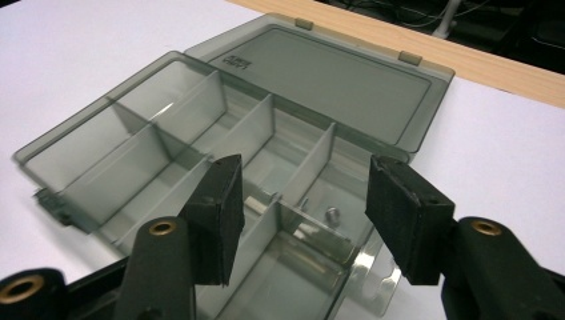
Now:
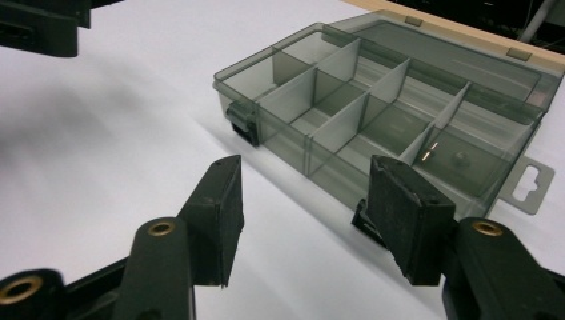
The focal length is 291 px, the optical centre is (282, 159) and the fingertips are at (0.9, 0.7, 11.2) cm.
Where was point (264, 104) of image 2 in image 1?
[75, 192]
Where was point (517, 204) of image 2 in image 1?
[366, 303]
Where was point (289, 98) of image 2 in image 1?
[121, 169]
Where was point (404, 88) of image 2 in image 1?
[280, 121]
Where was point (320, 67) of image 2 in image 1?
[160, 121]
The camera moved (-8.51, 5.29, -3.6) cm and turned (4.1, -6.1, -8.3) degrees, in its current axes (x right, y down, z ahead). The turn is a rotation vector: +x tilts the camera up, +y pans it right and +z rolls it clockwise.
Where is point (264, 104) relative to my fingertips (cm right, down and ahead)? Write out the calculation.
In image 1: (75, 192)
Lens distortion: small
With the camera's turn undone = (75, 192) rotated by (-4.1, 6.1, 8.3) degrees = (113, 184)
Shift in x = 113 - 264 = -151 px
Pixels from centre = 113 - 282 = -169 px
Depth = (focal length × move right - pixels from centre × move ahead) / shift = (291 × (-8.51) - (-169) × (-3.6)) / (-151) = (-2476.41 - 608.4) / (-151) = -3084.81 / (-151) = 20.4 cm
Right of the camera = (x - centre x) × depth / focal length = (264 - 282) × 20.4 / 291 = -1.3 cm
Down from the camera = (y - centre y) × depth / focal length = (104 - 159) × 20.4 / 291 = -3.9 cm
From the fingertips = (right, down, depth) - fingertips = (-1.3, -3.9, 20.4) - (0.9, 0.7, 11.2) = (-2.2, -4.6, 9.2) cm
If I closed now, would that point be between the fingertips? no
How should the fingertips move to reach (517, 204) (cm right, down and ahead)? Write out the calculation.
In image 1: (366, 303)
Lens distortion: small
With the camera's turn undone = (366, 303) rotated by (-4.1, 6.1, 8.3) degrees = (380, 349)
Shift in y = 349 - 204 = 145 px
Pixels from centre = 349 - 159 = 190 px
Depth = (focal length × move down - pixels from centre × move ahead) / shift = (291 × 5.29 - 190 × (-3.6)) / 145 = (1539.39 - (-684)) / 145 = 2223.39 / 145 = 15.3 cm
Right of the camera ≈ 12.6 cm
Down from the camera ≈ 2.4 cm
From the fingertips = (right, down, depth) - fingertips = (12.6, 2.4, 15.3) - (0.9, 0.7, 11.2) = (11.7, 1.7, 4.1) cm
If I closed now, would that point be between the fingertips? no
